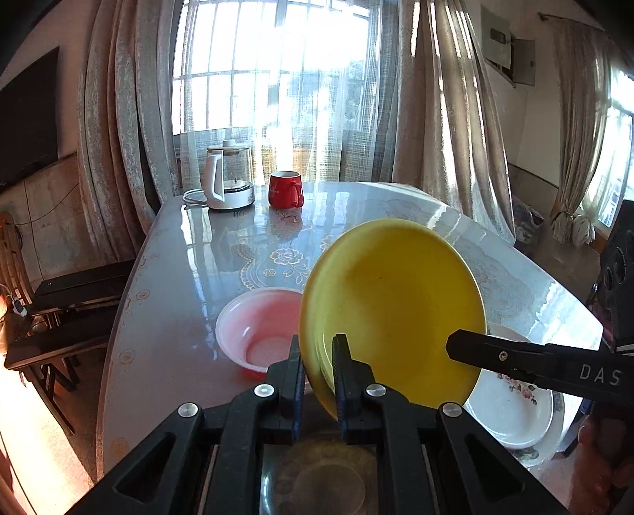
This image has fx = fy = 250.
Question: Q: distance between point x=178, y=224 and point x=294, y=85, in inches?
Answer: 34.0

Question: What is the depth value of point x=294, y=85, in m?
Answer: 0.956

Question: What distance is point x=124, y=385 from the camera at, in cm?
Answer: 19.1

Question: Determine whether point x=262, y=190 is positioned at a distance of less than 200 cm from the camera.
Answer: yes

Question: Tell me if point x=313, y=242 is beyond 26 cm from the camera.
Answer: yes

